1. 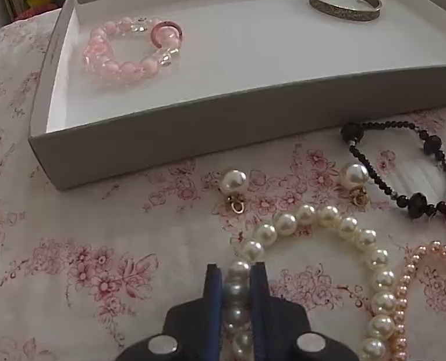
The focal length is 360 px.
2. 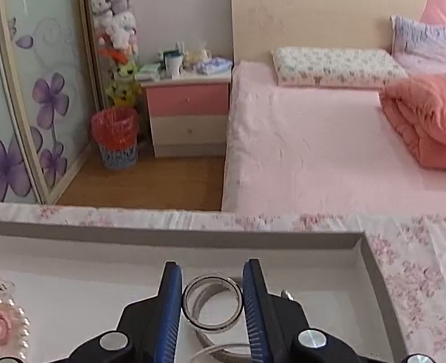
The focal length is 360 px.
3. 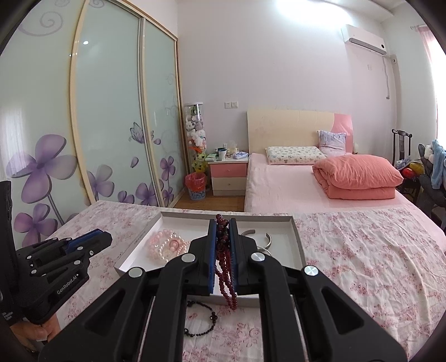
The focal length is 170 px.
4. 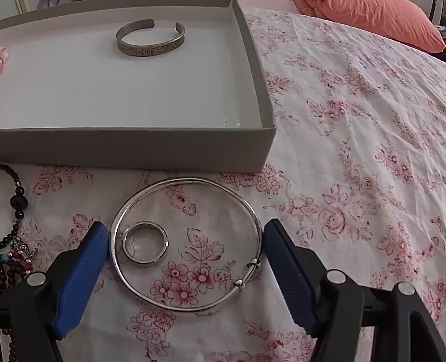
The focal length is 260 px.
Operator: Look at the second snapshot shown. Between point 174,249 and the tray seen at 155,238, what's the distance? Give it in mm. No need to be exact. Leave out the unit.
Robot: 15
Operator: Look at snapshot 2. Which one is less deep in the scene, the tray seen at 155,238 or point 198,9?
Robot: tray seen at 155,238
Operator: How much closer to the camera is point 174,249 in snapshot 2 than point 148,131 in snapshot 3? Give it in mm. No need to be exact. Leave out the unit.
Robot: 1212
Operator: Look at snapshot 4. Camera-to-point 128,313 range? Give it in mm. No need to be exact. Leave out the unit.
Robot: 99
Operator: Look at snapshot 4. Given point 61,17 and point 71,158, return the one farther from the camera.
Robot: point 61,17
